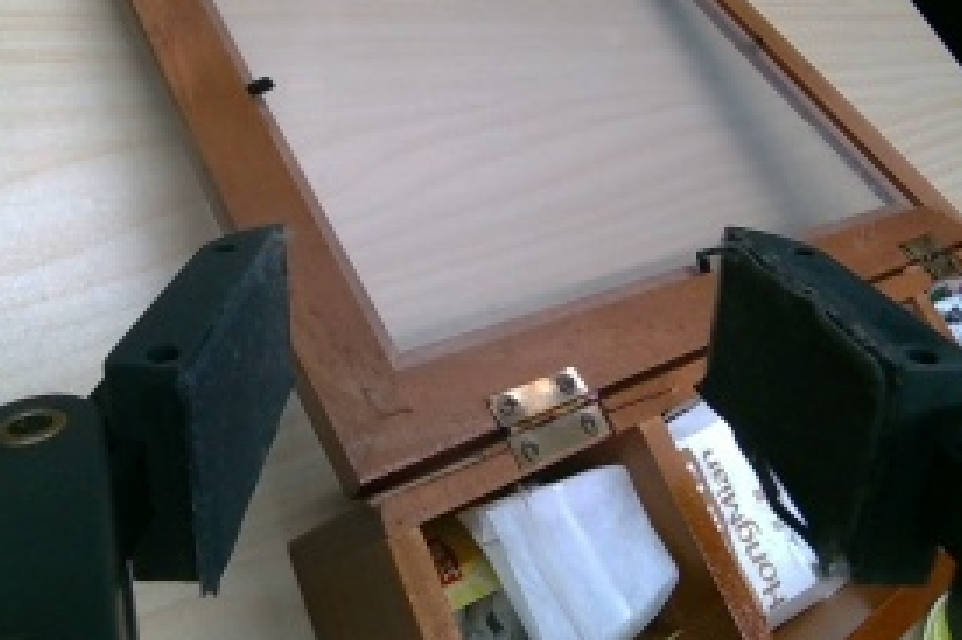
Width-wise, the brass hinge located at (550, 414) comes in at 1.5 centimeters.
